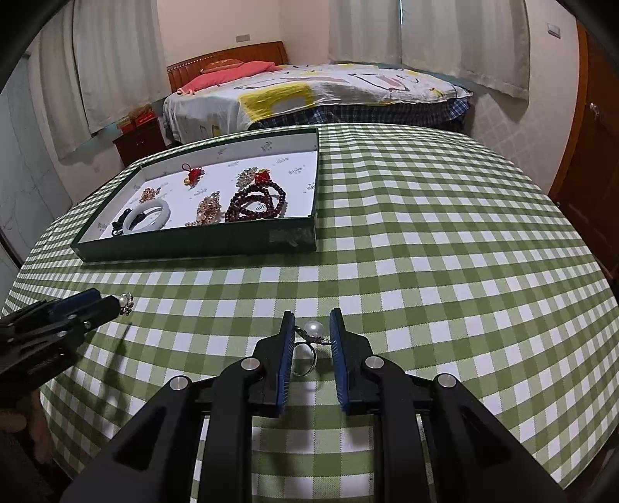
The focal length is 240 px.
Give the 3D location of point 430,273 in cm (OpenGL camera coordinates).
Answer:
(8.9, -1.1, -16.4)

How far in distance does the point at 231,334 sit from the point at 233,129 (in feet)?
1.897

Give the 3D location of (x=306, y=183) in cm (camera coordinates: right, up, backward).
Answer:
(-0.7, 8.6, -25.9)

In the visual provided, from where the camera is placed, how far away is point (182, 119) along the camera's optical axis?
3.561ft

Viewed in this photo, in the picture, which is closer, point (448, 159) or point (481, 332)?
point (481, 332)

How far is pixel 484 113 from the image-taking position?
100.6 centimetres

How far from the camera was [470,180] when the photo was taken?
0.254 meters

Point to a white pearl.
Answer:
(309,341)

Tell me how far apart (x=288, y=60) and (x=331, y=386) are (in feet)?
10.280

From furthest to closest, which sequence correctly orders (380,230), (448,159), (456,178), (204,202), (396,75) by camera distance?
(396,75) → (448,159) → (456,178) → (204,202) → (380,230)

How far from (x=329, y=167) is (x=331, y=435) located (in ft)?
0.926

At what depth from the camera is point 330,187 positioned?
0.835ft

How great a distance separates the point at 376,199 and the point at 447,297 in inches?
4.95

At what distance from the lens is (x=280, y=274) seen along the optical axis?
0.177 m

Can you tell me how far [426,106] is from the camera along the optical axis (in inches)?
33.57

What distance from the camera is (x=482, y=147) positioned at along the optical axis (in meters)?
0.362

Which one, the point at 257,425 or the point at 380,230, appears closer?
the point at 257,425

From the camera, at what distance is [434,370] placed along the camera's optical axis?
0.381ft
